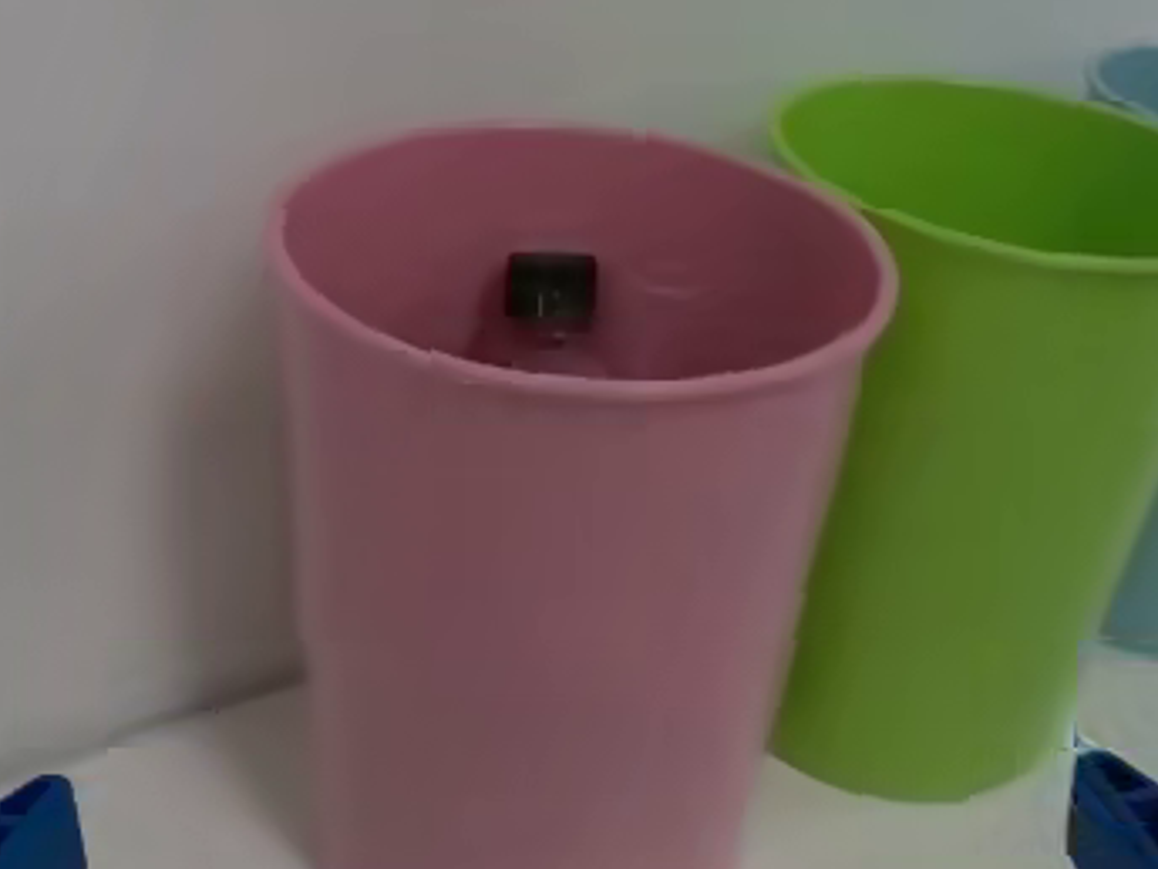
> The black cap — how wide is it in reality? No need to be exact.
It's about 3 cm across.
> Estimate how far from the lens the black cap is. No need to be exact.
Roughly 41 cm from the viewpoint.
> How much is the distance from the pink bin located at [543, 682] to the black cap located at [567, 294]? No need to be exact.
It comes to 13 cm.
